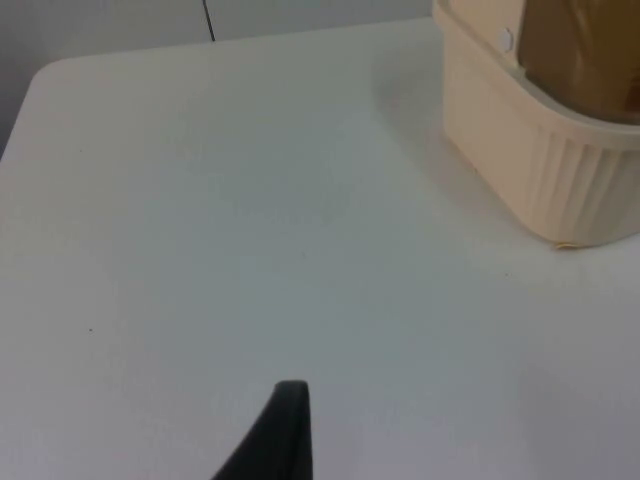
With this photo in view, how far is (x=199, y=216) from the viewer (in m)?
0.541

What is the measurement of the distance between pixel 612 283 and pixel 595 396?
0.101 metres

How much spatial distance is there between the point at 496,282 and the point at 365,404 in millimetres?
143

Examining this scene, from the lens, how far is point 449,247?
494 millimetres

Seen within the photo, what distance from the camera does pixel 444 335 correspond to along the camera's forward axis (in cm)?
43.6

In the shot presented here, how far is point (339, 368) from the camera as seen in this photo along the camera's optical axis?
0.423 metres

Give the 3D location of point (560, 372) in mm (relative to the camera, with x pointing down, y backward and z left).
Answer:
(81, -410, -157)

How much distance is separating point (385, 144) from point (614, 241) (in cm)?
22.1

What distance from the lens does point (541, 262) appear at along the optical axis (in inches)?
18.71

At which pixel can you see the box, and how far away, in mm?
[520, 150], 456 mm

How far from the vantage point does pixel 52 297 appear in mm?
487

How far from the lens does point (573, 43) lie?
39.7cm

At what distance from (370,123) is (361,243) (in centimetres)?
16.6

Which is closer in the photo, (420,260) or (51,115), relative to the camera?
(420,260)

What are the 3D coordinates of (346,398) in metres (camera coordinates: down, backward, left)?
(0.098, -0.407, -0.015)

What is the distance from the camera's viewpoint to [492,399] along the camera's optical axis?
1.311ft
